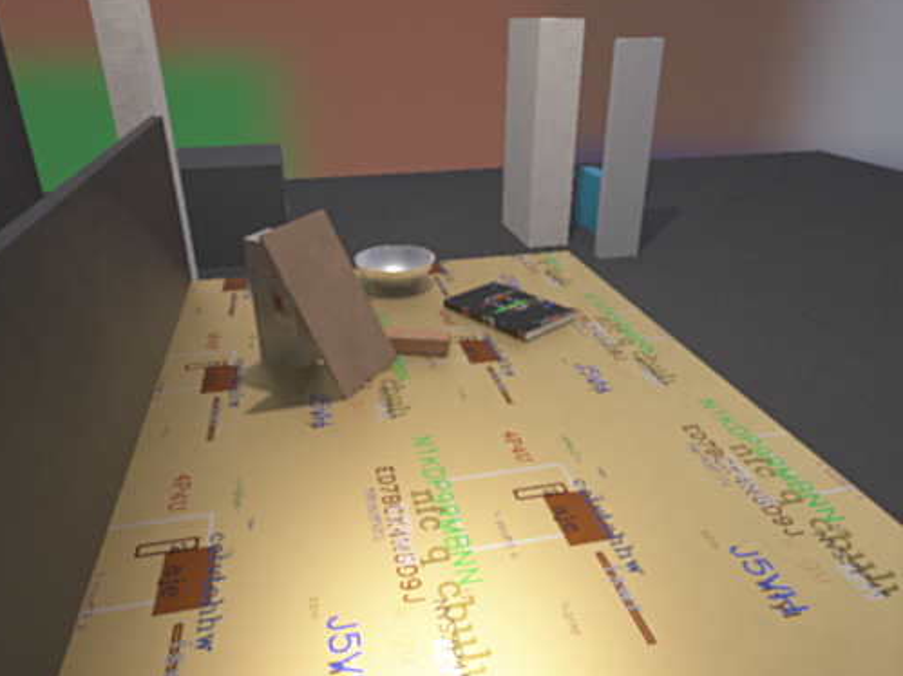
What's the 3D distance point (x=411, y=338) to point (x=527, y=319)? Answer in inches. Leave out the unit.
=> 8
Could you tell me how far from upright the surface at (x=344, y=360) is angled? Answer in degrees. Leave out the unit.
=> 28
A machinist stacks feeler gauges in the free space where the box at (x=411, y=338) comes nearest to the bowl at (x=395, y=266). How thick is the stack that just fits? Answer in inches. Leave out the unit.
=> 7
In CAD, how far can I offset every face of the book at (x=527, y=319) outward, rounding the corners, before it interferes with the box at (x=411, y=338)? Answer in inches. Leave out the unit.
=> 4
